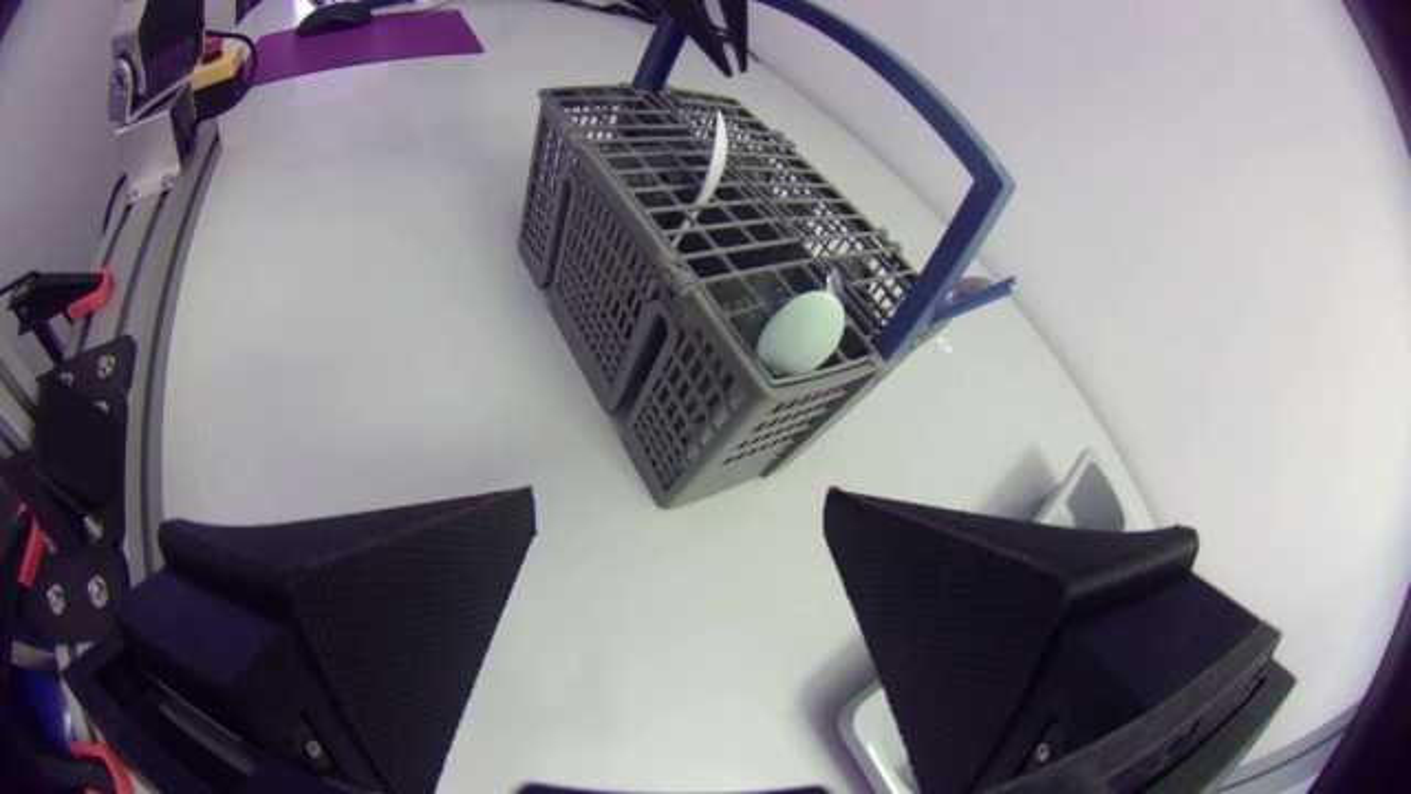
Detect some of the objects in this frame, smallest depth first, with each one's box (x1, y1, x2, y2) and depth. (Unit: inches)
gray plastic cutlery basket: [520, 20, 1010, 507]; 8.3 in
white plastic tray: [840, 450, 1124, 794]; 13.7 in
purple mat: [254, 11, 483, 86]; 20.7 in

